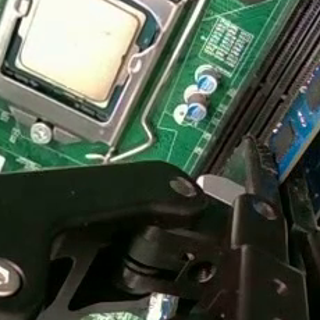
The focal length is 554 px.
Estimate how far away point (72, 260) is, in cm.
10.1
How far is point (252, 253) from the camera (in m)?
0.103
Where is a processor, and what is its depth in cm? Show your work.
Position in the image: (78, 33)
Edge pixels: (29, 14), (122, 60)
Apparent span = √((122 − 29)² + (60 − 14)²) = 104 px
Physical span ≈ 2.9 cm
Distance = focal length × physical span ÷ apparent span = 554 × 2.9 ÷ 104 = 15.4 cm
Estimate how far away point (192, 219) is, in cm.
11.6
